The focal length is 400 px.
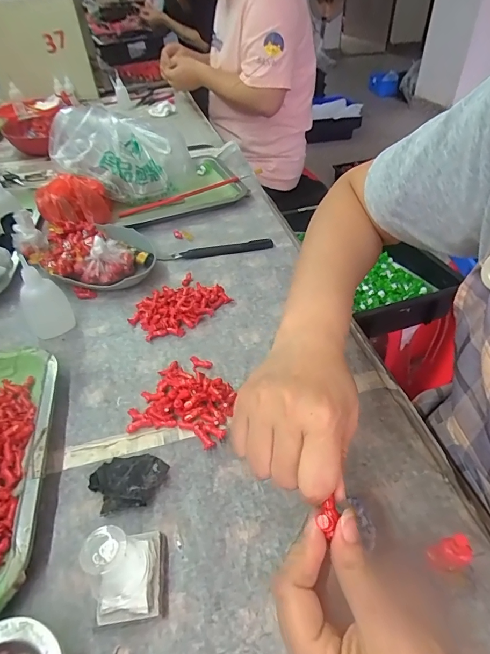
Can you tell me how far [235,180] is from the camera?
0.670m

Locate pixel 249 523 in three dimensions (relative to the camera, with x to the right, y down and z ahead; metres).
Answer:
(0.003, 0.140, 0.285)

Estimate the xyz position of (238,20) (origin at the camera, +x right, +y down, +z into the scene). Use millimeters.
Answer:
(-15, -724, 946)

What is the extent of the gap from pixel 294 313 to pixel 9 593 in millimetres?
258

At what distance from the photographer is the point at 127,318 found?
45.6cm

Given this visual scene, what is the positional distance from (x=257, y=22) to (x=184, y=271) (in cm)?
70.7

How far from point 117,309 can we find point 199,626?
0.331m

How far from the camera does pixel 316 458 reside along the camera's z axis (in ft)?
0.714

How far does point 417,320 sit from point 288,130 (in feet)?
2.082

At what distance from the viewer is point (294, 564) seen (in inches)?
7.90

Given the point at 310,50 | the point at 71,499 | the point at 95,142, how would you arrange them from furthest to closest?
the point at 310,50 > the point at 95,142 > the point at 71,499

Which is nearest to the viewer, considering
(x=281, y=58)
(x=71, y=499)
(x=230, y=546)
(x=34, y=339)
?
(x=230, y=546)

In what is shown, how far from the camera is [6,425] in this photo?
1.105ft

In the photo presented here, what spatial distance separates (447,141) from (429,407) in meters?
0.274

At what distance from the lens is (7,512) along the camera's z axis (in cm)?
28.7

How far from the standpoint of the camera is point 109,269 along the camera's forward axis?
494 mm

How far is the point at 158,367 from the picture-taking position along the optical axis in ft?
1.325

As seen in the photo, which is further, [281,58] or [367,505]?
[281,58]

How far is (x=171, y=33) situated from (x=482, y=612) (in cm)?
213.4

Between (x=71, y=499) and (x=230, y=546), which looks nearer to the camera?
(x=230, y=546)

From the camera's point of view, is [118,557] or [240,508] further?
[240,508]

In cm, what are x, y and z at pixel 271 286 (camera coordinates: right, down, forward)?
(3.2, -4.9, 48.6)

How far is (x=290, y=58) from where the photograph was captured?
94.5 centimetres
